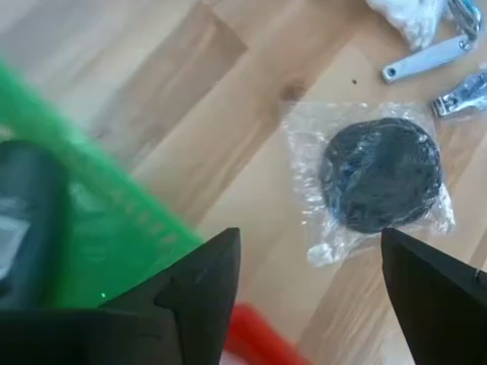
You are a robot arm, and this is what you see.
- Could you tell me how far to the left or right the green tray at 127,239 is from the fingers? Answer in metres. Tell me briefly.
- About 0.089m left, I think.
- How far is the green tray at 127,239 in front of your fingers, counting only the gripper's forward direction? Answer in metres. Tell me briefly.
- 0.047m or so.
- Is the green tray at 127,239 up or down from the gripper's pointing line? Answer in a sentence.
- It's down.
